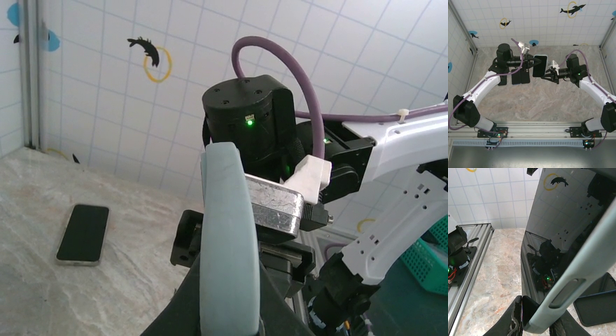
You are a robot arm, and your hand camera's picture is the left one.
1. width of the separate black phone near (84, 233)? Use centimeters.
7.2
